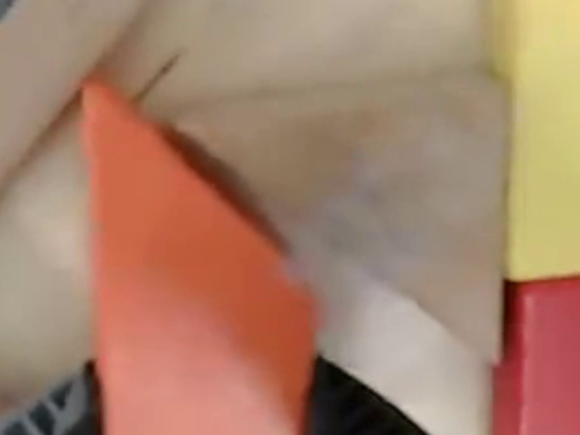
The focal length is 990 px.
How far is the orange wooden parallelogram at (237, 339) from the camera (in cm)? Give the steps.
Real size: about 2.4 cm
Edges: (98, 349), (314, 334)
Apparent size = sqrt((314 - 98)^2 + (349 - 334)^2) = 217 px
Depth = focal length * real size / apparent size = 990 * 2.4 / 217 = 10.9 cm
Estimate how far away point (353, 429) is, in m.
0.105
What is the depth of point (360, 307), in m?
0.115
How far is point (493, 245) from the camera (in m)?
0.111
